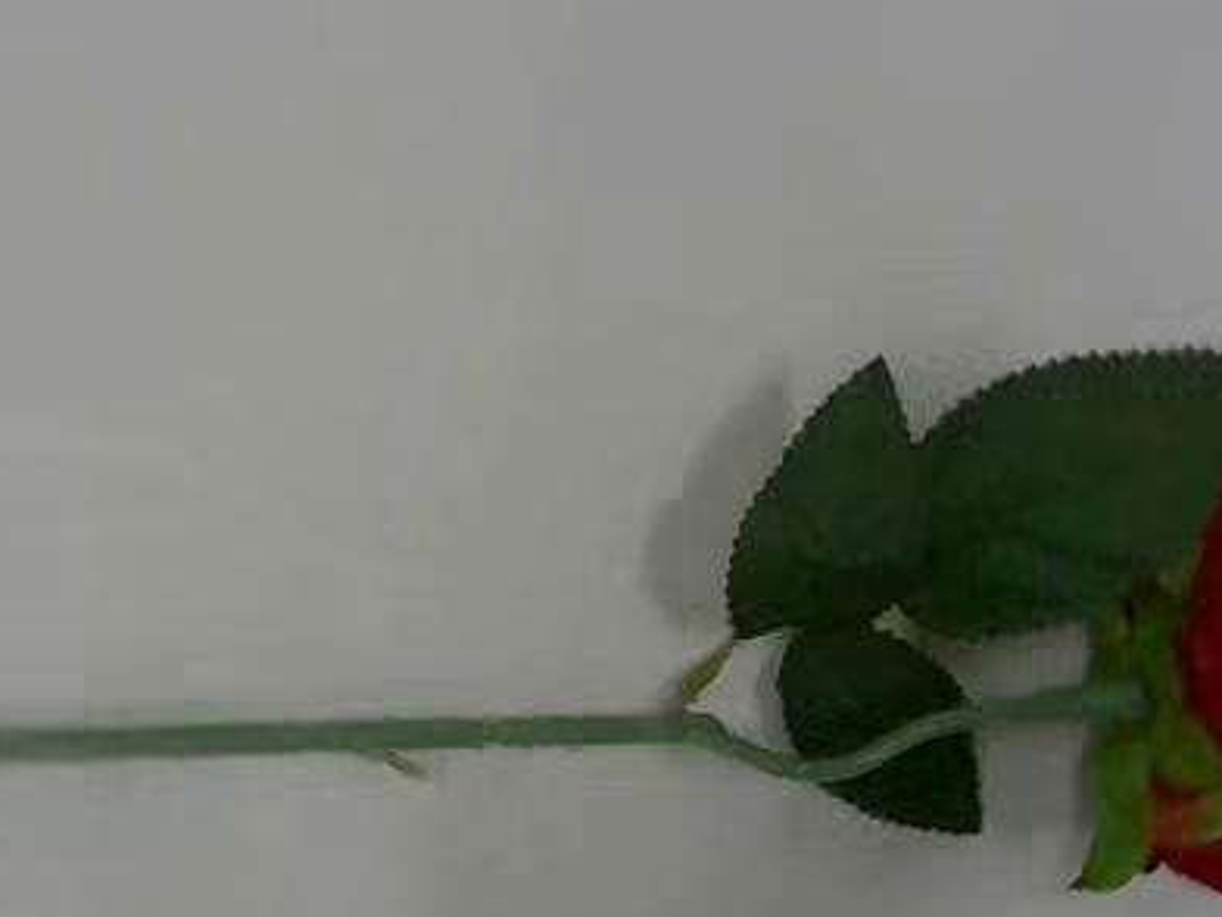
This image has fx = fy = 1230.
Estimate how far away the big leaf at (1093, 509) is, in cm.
21.2
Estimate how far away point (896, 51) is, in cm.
22.8
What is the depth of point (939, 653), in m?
0.248
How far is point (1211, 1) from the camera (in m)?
0.236
